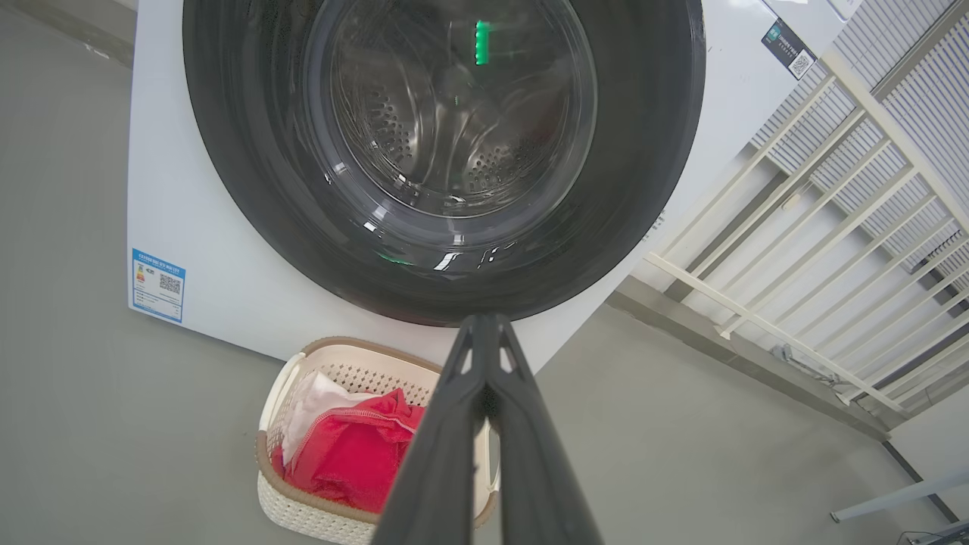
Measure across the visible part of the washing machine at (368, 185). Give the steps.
Actual size: about 66.4 cm
Endpoints: (128, 185), (708, 185)
Size in pixels = 708 - 128 = 580 px
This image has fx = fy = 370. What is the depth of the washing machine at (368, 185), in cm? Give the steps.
Distance = focal length * actual size / size in pixels = 370 * 66.4 / 580 = 42.4 cm
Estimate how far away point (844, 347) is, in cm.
177.5
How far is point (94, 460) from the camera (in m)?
0.37
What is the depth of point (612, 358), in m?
1.15
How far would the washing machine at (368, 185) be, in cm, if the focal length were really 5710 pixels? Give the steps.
Distance = focal length * actual size / size in pixels = 5710 * 66.4 / 580 = 653.7 cm
